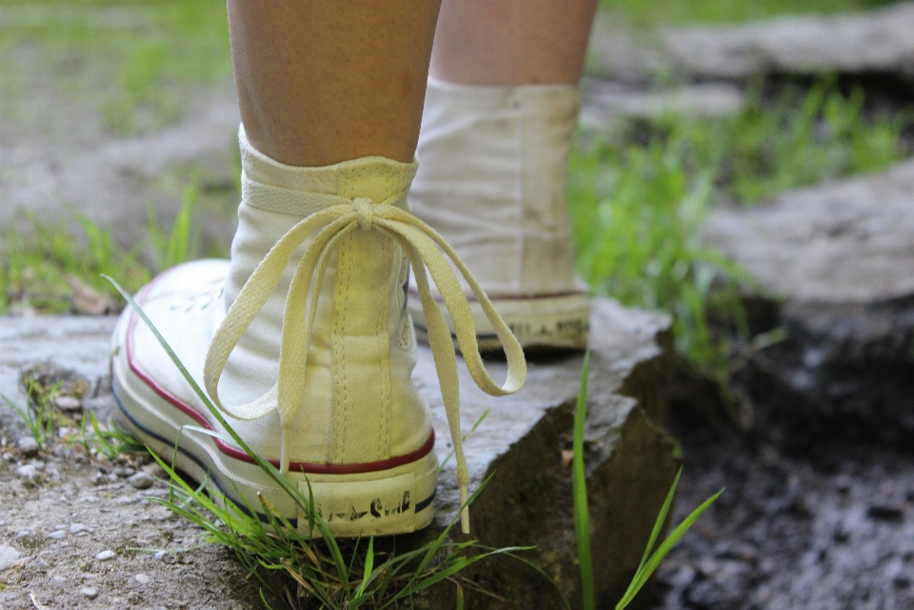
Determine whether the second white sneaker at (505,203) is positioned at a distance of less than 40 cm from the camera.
no
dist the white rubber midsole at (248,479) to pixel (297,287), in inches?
3.5
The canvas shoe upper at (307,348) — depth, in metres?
0.569
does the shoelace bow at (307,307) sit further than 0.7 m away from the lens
no
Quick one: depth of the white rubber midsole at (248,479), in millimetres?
587
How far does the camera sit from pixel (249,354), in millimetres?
597
